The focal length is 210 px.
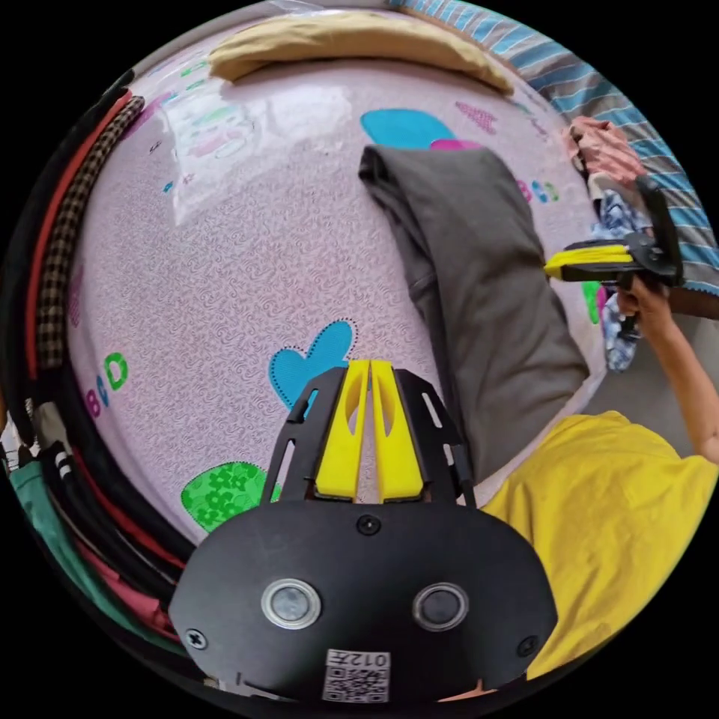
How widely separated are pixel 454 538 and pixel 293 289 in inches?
7.83

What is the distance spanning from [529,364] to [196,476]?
420 mm

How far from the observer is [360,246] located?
18.2 centimetres

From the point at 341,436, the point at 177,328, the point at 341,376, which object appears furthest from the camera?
the point at 177,328

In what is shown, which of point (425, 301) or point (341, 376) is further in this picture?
point (425, 301)

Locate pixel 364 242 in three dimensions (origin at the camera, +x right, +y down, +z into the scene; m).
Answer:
(0.001, -0.119, 0.182)

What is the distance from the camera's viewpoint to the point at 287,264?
0.17 meters

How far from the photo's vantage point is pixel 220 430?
184 mm

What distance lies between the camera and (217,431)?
184 mm

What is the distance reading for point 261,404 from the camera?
18.9 centimetres

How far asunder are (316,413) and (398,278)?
6.25 inches

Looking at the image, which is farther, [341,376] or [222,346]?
[222,346]

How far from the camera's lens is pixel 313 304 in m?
0.18

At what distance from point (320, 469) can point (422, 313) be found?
0.18m

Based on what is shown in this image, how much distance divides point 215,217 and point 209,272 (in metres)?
0.06

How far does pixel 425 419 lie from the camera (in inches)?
3.36

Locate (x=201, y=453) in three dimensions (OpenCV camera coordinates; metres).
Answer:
(-0.180, 0.097, 0.182)

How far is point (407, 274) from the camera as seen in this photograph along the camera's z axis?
0.18 meters

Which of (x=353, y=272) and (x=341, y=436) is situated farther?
(x=353, y=272)

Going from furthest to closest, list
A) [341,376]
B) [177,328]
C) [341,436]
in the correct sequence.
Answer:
[177,328]
[341,376]
[341,436]

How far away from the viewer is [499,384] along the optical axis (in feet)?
0.70

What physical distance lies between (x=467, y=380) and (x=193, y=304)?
284 millimetres

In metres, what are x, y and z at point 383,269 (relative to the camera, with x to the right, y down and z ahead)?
(0.019, -0.092, 0.189)
